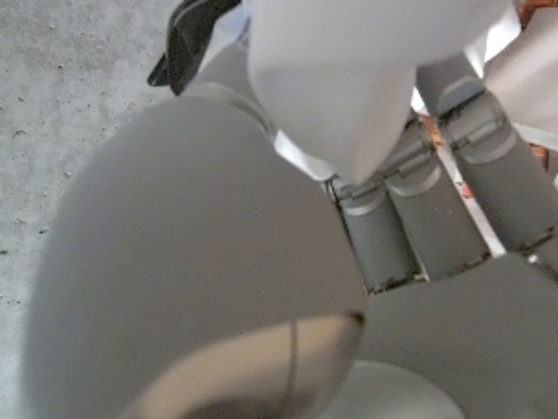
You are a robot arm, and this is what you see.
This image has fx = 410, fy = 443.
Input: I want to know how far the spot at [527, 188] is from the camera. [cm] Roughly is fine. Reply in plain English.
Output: I'd say 8 cm.
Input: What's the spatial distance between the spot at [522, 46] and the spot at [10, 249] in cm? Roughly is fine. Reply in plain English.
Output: roughly 84 cm
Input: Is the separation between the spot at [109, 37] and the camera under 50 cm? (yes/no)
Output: No.
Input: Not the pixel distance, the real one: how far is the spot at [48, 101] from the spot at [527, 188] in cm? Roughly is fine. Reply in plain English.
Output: About 74 cm apart.
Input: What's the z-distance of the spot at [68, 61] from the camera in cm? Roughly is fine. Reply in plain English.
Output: Approximately 68 cm.
